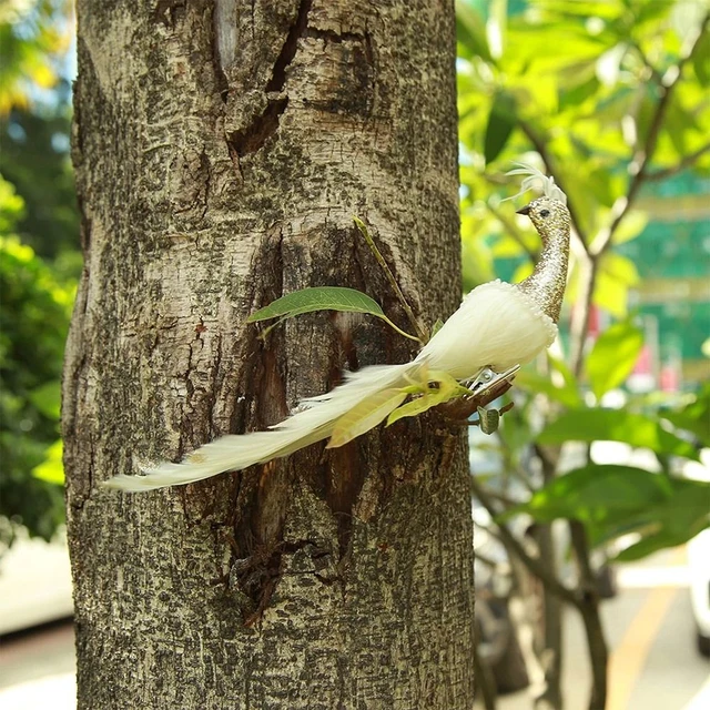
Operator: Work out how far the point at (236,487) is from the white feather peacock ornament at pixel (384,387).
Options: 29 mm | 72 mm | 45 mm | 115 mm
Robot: 115 mm
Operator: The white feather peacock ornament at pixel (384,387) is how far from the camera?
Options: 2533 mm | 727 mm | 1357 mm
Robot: 727 mm
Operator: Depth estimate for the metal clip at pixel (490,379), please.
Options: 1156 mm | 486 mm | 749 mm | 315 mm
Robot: 749 mm
